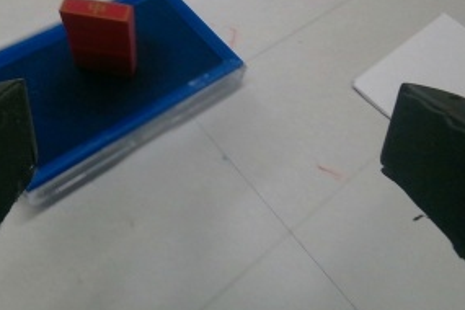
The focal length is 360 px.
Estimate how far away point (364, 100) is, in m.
0.215
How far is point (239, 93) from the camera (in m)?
0.212
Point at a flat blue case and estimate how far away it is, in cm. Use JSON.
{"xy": [108, 105], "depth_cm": 18.7}
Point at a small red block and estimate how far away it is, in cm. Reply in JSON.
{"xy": [100, 33], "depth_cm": 16.9}
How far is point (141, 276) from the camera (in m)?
0.161
